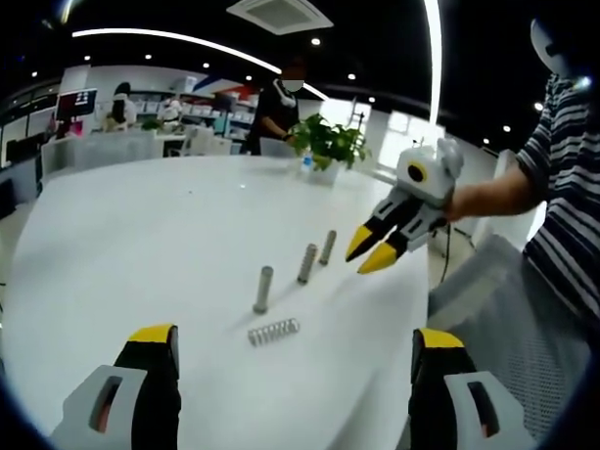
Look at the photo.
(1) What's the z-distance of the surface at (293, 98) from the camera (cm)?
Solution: 154.2 cm
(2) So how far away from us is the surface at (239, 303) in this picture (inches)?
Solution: 8.5 in
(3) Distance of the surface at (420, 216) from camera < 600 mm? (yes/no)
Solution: Yes
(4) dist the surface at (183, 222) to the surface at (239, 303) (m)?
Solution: 0.225 m
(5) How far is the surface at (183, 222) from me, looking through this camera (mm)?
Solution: 351 mm
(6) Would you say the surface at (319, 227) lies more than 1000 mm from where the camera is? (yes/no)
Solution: No
